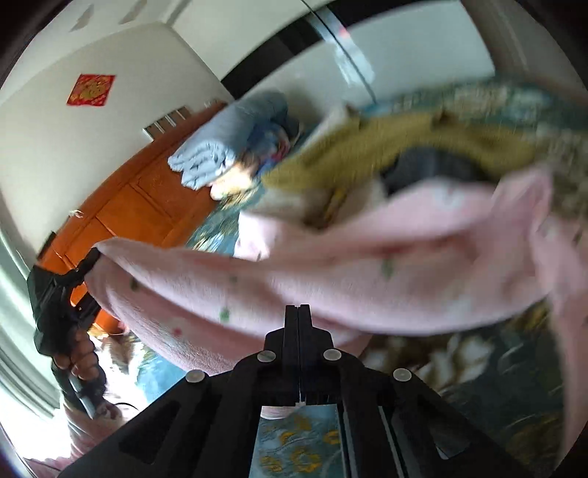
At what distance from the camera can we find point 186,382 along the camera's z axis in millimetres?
61

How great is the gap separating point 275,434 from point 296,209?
0.330 m

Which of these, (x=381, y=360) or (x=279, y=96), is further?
(x=279, y=96)

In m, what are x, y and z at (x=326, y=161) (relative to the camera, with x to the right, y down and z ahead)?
(0.051, -0.138, 0.325)

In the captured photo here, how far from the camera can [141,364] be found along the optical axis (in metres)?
0.538

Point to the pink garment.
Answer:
(368, 257)

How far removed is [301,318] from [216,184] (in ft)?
4.282

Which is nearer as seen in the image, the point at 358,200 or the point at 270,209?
the point at 358,200

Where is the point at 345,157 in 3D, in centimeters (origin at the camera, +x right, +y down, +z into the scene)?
(7.7, -13.8, 30.6)

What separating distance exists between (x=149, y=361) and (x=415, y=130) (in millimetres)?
811

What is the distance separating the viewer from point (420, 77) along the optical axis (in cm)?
102.2

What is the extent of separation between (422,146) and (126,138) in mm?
1661

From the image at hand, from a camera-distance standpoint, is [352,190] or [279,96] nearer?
[352,190]

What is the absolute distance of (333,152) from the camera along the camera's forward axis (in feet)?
1.026

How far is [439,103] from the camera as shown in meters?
0.580

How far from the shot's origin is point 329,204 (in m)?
0.355

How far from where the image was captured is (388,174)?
0.846ft

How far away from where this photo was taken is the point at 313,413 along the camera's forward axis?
20.4cm
